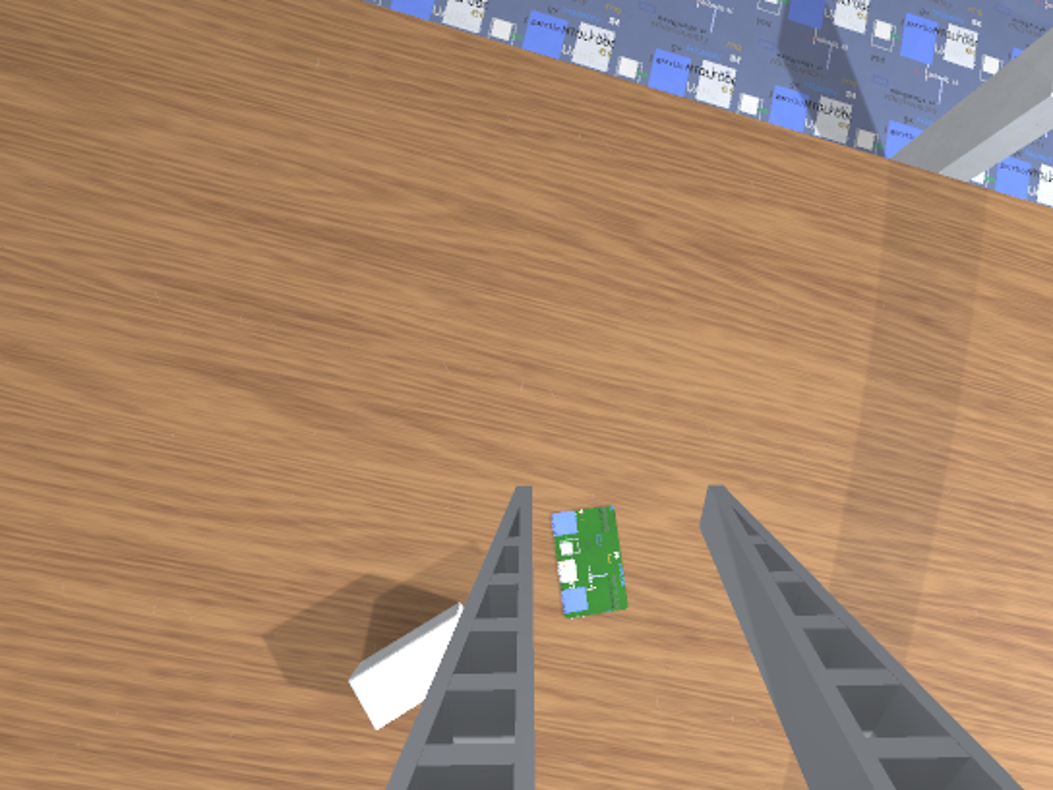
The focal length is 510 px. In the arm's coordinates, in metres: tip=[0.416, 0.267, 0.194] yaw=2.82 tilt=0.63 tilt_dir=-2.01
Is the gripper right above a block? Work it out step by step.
Block: pixel (403, 668)
Spot straight below the gripper: (533, 492)
Error right in the image ≈ -0.097 m
Error up in the image ≈ -0.124 m
Image right, in the arm's axes = (cos(yaw), sin(yaw)) = (cos(2.82), sin(2.82)) = (-0.949, 0.316)
Image up, in the arm's axes = (-sin(yaw), cos(yaw)) = (-0.316, -0.949)
Move = error right × image right + error up × image up = -0.097 × (-0.949, 0.316) + (-0.124) × (-0.316, -0.949) = (0.131, 0.087) m
New position = tip + move = (0.416, 0.267) + (0.131, 0.087) = (0.547, 0.354) m
Distance to move = √(0.131² + 0.087²) = 0.157 m
Lined up (within 0.02 m)? 0.157 ≥ 0.02, so no
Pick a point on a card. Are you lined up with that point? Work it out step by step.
Card: pixel (589, 562)
Spot straight below the gripper: (533, 492)
Error right in the image ≈ 0.047 m
Error up in the image ≈ -0.058 m
Image right, in the arm's axes = (cos(yaw), sin(yaw)) = (cos(2.82), sin(2.82)) = (-0.949, 0.316)
Image up, in the arm's axes = (-sin(yaw), cos(yaw)) = (-0.316, -0.949)
Move = error right × image right + error up × image up = 0.047 × (-0.949, 0.316) + (-0.058) × (-0.316, -0.949) = (-0.026, 0.070) m
New position = tip + move = (0.416, 0.267) + (-0.026, 0.070) = (0.390, 0.337) m
Distance to move = √((-0.026)² + 0.070²) = 0.075 m
Lined up (within 0.02 m)? 0.075 ≥ 0.02, so no
